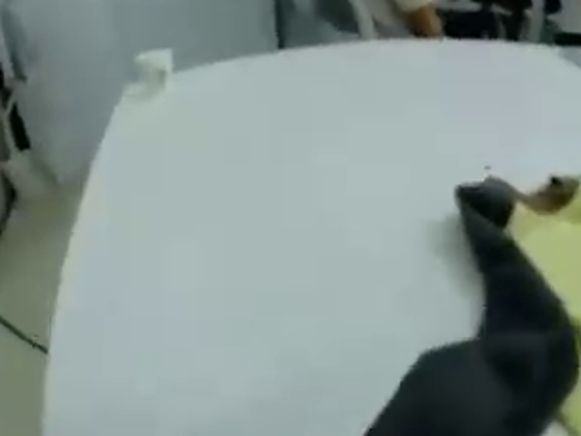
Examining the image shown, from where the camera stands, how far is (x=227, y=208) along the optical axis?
16.70 inches

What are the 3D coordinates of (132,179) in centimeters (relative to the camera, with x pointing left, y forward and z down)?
(20.6, 50.1, -5.4)

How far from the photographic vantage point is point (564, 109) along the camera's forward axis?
1.978 ft

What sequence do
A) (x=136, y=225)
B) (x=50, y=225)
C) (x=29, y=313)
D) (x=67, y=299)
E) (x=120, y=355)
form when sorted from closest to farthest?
(x=120, y=355), (x=67, y=299), (x=136, y=225), (x=29, y=313), (x=50, y=225)

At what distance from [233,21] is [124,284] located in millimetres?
2391

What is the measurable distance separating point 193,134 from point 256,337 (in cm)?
37.6

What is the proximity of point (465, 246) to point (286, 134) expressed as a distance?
294 mm

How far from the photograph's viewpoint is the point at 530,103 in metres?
0.613

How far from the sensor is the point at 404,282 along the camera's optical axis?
32.0cm

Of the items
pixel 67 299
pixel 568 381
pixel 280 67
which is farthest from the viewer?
pixel 280 67

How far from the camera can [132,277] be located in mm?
361

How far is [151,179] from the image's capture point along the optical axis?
1.613ft

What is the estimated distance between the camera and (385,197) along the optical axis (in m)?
0.412

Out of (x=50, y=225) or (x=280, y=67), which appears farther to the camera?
(x=50, y=225)

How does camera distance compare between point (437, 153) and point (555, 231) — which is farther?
point (437, 153)

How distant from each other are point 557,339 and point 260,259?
0.251m

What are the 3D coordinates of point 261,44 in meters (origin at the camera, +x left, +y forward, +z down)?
(0.213, 2.483, -1.131)

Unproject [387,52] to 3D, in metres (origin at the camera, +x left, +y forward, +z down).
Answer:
(-0.205, 0.850, -0.381)

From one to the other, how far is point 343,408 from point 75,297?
0.270 m

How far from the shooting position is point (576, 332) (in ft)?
0.806

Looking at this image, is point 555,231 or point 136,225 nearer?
point 555,231

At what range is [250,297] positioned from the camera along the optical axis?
32.5cm

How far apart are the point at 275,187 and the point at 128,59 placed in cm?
223.0
